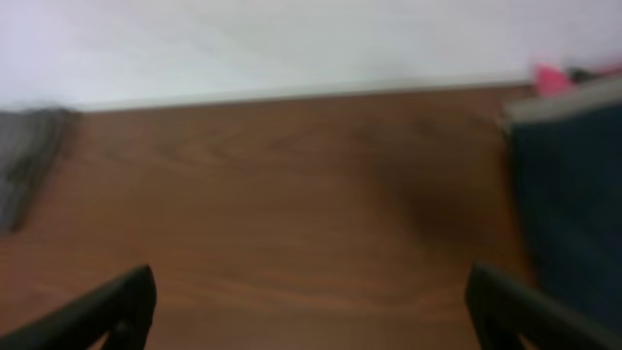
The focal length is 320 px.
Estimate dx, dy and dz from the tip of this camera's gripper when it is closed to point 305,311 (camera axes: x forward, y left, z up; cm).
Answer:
(27.1, 0.3, -12.6)

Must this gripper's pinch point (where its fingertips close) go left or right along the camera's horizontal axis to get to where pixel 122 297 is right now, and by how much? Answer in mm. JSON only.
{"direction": "left", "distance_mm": 48}

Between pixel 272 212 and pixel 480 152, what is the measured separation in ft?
0.958

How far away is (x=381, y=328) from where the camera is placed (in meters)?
0.344

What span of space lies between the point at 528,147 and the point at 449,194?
107mm

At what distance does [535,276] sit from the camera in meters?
0.339

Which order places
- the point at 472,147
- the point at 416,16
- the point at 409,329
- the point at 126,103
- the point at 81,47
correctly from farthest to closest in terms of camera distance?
1. the point at 126,103
2. the point at 81,47
3. the point at 472,147
4. the point at 416,16
5. the point at 409,329

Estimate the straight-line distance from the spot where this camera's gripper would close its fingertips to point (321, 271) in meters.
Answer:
0.303

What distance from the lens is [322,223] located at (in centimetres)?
41.5

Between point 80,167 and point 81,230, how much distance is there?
12.7cm

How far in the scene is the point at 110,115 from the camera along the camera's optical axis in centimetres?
59.1

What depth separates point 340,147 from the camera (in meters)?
0.464

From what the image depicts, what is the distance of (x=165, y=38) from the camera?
17.18 inches

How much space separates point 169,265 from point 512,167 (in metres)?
0.466

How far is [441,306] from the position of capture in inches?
13.50

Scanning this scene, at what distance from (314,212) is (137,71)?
357 millimetres

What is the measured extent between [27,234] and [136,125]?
237 millimetres

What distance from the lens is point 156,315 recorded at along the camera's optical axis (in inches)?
15.52

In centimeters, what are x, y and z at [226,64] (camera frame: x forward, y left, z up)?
(47.3, 12.2, 16.4)

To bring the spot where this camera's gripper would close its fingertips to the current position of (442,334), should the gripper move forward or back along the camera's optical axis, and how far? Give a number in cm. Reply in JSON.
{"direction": "forward", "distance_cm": 23.5}

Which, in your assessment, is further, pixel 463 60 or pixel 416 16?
pixel 463 60

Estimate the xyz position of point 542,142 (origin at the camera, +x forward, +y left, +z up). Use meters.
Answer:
(0.374, -0.281, 0.037)

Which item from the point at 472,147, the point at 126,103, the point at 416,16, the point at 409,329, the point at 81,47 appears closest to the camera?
the point at 409,329

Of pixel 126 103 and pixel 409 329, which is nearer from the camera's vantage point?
pixel 409 329

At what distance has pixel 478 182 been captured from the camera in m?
0.402

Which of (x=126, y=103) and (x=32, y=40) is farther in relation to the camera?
(x=126, y=103)

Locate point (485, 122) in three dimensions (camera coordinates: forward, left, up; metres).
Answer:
(0.440, -0.249, 0.073)
